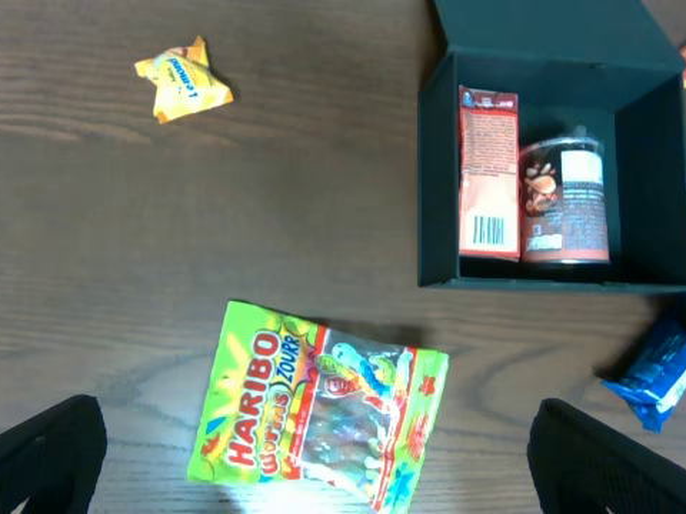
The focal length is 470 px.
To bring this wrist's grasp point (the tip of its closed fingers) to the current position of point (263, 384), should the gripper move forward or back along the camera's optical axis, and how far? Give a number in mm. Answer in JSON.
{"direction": "forward", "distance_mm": 275}

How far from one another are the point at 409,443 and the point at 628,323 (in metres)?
0.241

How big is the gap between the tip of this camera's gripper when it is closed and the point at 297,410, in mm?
283

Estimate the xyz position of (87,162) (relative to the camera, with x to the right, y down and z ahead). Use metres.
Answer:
(-0.222, -0.083, 0.389)

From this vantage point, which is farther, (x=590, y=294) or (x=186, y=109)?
(x=590, y=294)

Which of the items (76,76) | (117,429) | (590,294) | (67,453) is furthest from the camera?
(590,294)

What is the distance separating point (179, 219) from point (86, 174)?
8.9cm

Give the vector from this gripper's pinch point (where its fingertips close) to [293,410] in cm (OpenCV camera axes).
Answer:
(-3.2, 8.7, 26.7)

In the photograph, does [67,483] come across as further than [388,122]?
No

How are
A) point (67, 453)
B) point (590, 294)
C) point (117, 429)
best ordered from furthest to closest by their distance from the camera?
point (590, 294) > point (117, 429) > point (67, 453)

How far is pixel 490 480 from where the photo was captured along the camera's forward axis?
408 millimetres

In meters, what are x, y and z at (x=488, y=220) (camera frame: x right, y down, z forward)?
(0.117, -0.030, 0.386)

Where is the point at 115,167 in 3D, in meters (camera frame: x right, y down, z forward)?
(-0.199, -0.078, 0.392)

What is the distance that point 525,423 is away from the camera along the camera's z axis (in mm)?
419

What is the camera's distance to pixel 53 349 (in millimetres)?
367

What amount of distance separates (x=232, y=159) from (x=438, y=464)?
32.1 centimetres

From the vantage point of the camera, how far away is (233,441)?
1.171 feet

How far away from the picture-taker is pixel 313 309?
1.323ft

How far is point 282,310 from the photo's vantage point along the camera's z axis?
399 mm

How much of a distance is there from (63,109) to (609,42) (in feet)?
1.540

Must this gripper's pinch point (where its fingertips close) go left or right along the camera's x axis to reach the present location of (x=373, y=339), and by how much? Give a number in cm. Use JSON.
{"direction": "right", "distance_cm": 3.3}

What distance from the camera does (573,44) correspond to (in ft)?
1.276

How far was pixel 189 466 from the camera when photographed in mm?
355

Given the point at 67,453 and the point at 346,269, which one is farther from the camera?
the point at 346,269

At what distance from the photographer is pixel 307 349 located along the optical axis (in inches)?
15.07

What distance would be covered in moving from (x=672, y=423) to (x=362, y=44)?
45.2 cm
